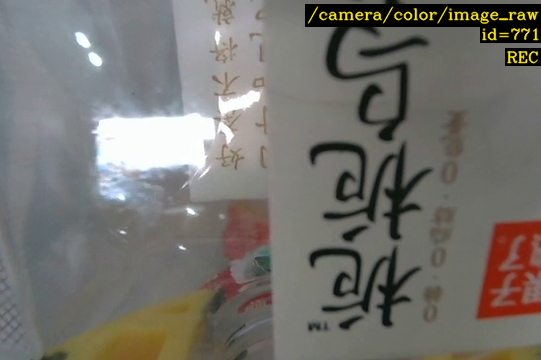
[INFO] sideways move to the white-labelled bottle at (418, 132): Right by 0.022 m.
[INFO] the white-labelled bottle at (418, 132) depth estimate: 0.076 m.
